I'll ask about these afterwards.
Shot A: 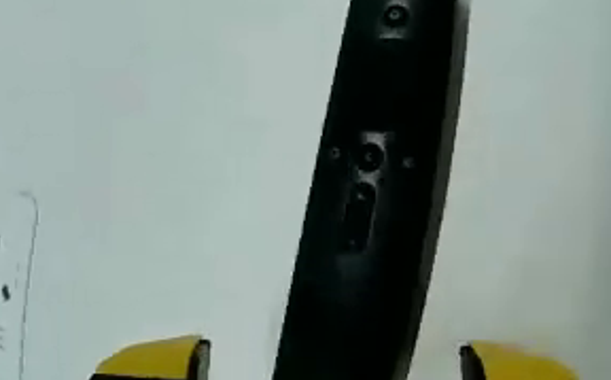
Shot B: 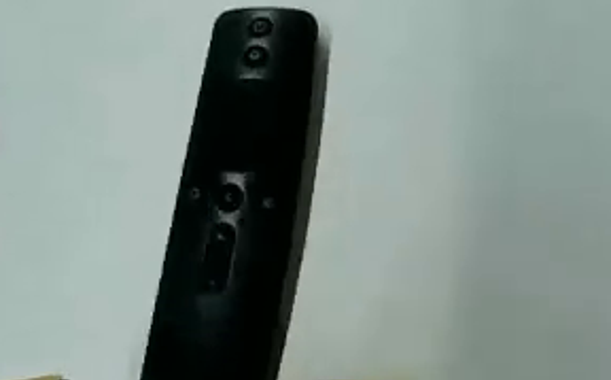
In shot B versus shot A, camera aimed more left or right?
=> right
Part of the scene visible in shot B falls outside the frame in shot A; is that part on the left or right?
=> right
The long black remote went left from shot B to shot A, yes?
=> no
